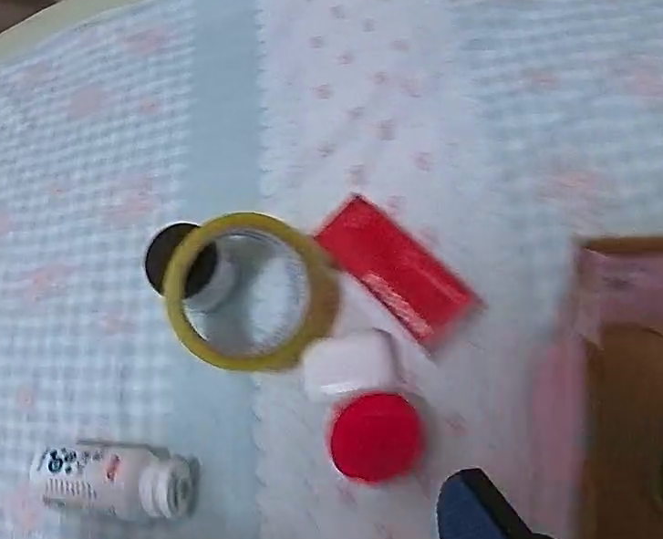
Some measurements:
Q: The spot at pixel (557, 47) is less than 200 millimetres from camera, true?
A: no
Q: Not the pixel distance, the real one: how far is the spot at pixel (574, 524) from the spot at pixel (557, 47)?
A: 341 millimetres
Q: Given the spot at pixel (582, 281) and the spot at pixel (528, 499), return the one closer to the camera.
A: the spot at pixel (582, 281)
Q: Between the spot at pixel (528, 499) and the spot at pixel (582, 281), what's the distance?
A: 133 millimetres
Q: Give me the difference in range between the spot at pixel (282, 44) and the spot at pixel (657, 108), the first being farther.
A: 116 millimetres
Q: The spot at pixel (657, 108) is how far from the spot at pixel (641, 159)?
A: 51 millimetres
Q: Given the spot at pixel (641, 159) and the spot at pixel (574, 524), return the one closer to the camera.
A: the spot at pixel (574, 524)
